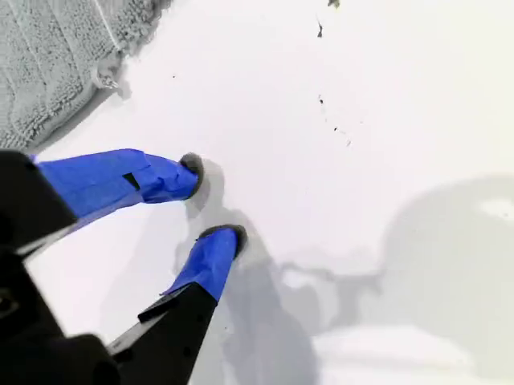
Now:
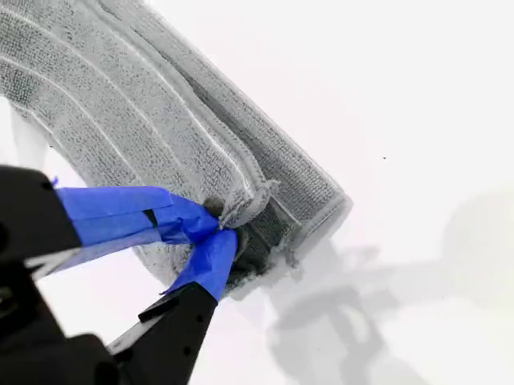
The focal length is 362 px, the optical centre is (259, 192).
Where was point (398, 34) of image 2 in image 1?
out of view
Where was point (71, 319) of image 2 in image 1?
out of view
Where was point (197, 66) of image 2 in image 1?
out of view
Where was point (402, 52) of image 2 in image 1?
out of view
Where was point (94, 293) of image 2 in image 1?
out of view
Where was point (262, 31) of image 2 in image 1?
out of view
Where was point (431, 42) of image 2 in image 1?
out of view
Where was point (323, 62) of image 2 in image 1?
out of view
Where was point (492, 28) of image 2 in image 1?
out of view
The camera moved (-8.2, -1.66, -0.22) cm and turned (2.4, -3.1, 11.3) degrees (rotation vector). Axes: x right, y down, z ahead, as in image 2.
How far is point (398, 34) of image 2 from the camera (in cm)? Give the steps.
In image 1: out of view, so can't triangulate
Estimated depth ≈ 14.8 cm
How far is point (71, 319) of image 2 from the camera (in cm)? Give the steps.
In image 1: out of view, so can't triangulate
Estimated depth ≈ 29.9 cm
